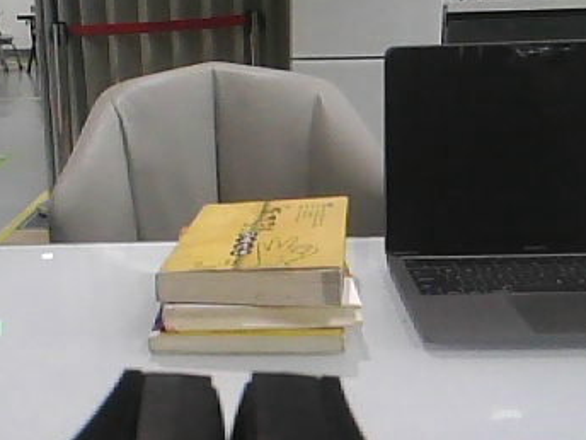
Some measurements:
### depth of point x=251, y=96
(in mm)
approx. 1216 mm

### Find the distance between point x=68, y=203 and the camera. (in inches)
approx. 42.2 in

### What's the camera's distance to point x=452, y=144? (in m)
approx. 0.840 m

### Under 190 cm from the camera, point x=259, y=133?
yes

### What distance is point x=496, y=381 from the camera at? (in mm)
approx. 605 mm

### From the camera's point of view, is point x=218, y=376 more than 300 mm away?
yes

